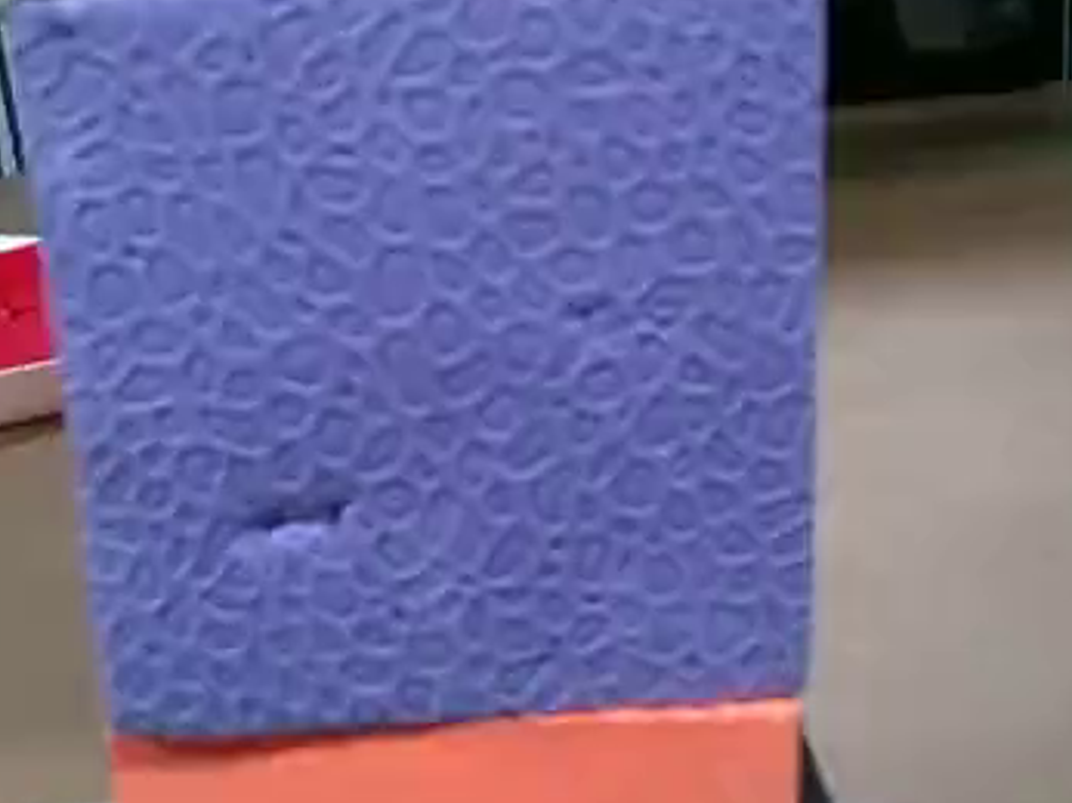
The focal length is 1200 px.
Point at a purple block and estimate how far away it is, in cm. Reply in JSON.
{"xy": [434, 273], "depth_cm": 9.2}
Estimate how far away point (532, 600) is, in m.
0.098
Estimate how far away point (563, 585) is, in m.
0.098
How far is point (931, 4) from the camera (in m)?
0.217
